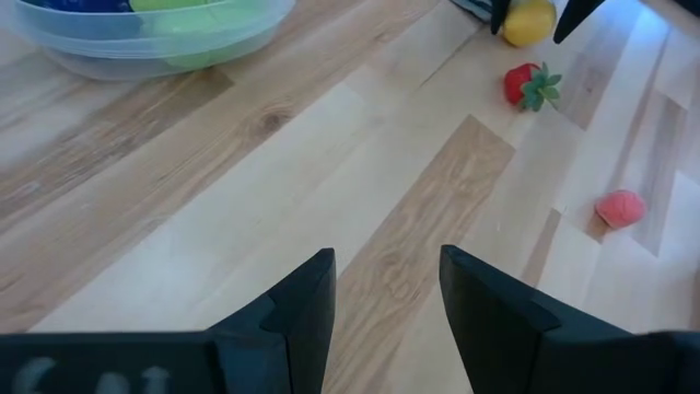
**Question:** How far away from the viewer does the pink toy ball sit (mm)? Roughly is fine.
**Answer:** 253 millimeters.

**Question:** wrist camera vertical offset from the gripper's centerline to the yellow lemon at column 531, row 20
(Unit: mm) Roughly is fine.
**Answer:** Up 99 millimeters.

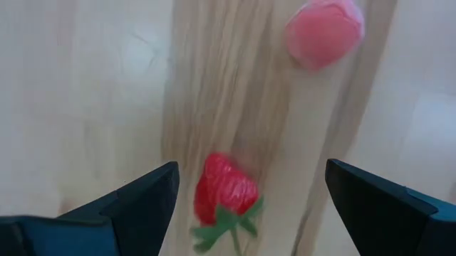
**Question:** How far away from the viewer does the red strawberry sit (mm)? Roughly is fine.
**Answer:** 103 millimeters.

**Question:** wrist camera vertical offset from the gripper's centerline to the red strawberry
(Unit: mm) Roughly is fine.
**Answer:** Down 4 millimeters.

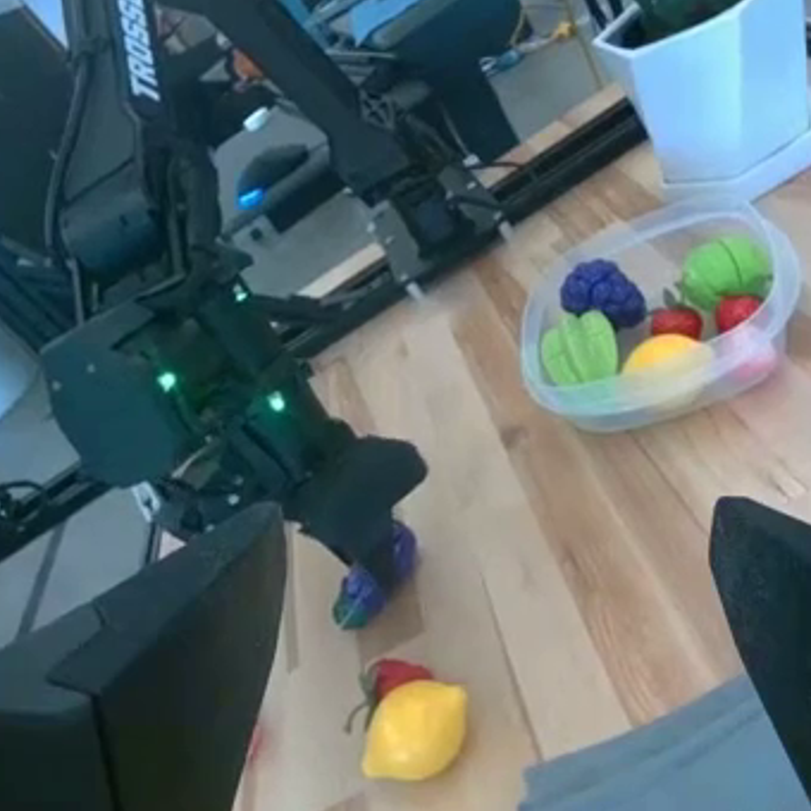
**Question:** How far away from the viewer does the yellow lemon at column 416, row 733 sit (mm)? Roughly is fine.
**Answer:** 361 millimeters.

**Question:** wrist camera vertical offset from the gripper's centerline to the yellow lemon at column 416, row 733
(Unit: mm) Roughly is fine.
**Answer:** Down 220 millimeters.

